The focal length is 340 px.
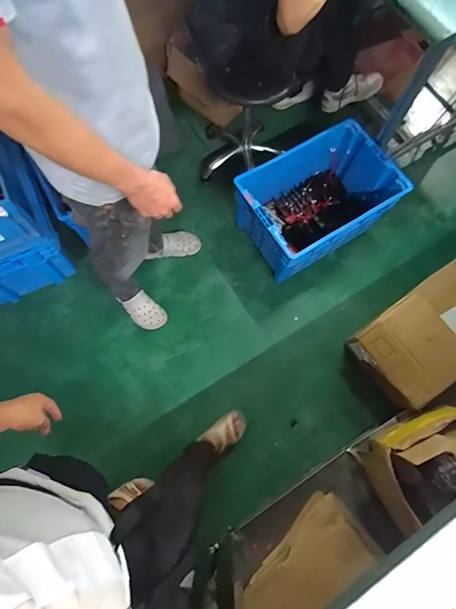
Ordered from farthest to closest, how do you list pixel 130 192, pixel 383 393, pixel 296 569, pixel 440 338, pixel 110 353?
pixel 110 353 > pixel 383 393 > pixel 440 338 > pixel 296 569 > pixel 130 192

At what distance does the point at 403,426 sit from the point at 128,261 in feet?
3.620

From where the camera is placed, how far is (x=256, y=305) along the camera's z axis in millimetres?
1549

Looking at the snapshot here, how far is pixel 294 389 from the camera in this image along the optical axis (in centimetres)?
146.6

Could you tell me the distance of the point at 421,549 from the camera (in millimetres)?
538

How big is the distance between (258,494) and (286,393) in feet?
1.341

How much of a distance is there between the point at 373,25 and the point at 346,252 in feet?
3.815

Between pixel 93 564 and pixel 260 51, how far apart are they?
133.7cm

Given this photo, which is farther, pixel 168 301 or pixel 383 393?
pixel 168 301

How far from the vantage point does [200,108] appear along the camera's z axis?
178.6 cm

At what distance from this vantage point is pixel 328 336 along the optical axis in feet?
4.882

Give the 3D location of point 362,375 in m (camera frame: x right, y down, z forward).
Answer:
(0.551, 0.294, 1.404)

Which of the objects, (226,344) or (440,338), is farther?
(226,344)

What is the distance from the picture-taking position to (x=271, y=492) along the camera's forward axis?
4.096ft

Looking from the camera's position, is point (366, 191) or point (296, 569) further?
point (366, 191)

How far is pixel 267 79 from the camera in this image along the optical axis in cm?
122.1

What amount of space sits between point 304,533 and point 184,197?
147.9 centimetres

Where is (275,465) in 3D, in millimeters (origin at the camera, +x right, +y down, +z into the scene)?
(180, 606, 1285)

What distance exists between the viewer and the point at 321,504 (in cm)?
123.4

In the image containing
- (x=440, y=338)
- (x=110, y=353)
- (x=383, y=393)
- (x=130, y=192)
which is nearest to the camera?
(x=130, y=192)

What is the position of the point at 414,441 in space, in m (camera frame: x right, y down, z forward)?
(0.607, 0.445, 1.110)

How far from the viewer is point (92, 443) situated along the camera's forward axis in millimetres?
1326

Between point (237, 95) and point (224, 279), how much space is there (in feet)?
2.439
